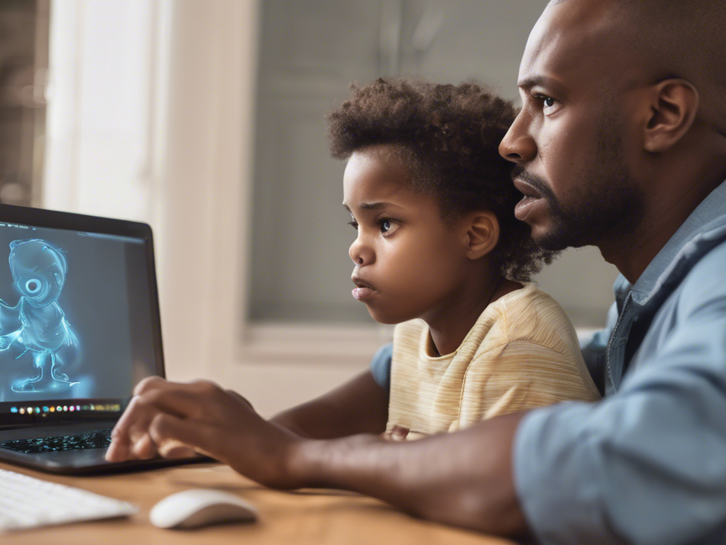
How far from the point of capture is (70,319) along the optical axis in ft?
3.92

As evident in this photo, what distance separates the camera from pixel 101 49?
262 cm

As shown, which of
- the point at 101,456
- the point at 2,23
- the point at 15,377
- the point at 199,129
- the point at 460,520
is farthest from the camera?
the point at 2,23

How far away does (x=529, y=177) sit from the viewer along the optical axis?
1052mm

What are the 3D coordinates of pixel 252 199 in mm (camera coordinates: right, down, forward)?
(-398, -262, 2724)

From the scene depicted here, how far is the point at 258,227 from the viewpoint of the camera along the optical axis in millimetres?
2791

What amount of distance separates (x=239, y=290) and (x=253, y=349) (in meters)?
0.20

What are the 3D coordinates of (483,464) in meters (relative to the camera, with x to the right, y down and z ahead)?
(0.10, 0.15, 0.61)

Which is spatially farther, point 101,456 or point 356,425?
point 356,425

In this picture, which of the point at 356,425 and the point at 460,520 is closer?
the point at 460,520

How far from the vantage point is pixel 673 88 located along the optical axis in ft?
3.03

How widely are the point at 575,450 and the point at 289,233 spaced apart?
2297 millimetres

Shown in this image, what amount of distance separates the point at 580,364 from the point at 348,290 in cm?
174

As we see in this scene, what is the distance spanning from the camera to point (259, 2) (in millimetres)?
2669

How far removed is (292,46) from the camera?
275 centimetres

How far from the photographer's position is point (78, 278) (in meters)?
1.22

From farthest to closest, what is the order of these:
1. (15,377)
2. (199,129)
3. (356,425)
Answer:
(199,129) → (356,425) → (15,377)

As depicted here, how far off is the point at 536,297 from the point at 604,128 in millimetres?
270

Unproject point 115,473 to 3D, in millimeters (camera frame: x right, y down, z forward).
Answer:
(-297, 240, 909)

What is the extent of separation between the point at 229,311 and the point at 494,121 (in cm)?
148

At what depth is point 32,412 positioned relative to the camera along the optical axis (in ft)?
3.72

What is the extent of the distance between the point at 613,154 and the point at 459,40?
1.90 metres

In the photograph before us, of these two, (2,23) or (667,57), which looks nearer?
(667,57)
